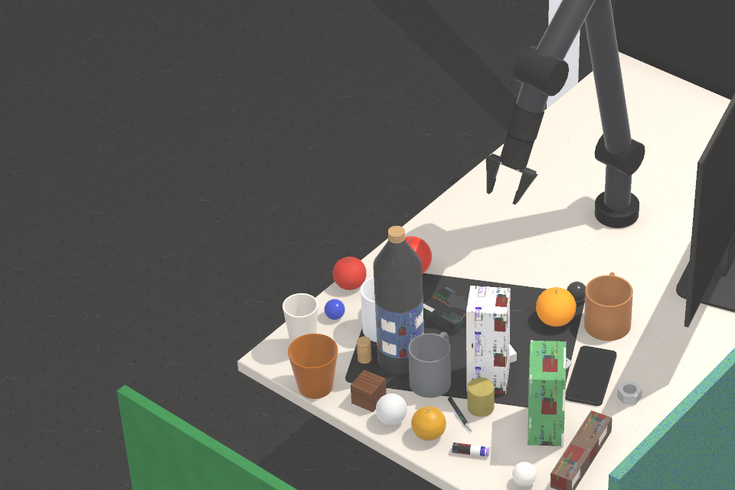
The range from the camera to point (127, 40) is 20 feet.
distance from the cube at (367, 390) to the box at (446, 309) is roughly 1 foot
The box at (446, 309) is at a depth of 13 feet.
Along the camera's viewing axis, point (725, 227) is 13 feet out.
